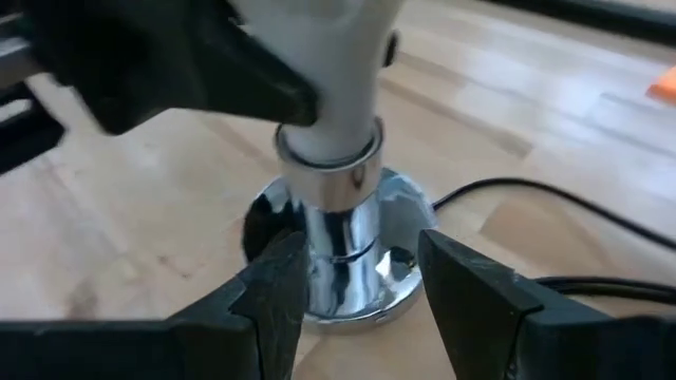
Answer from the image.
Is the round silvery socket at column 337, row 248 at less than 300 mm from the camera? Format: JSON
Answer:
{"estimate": true}
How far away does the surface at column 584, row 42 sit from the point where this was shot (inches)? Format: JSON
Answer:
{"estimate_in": 12.2}
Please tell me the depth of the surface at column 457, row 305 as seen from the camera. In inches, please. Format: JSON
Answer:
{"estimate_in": 3.4}
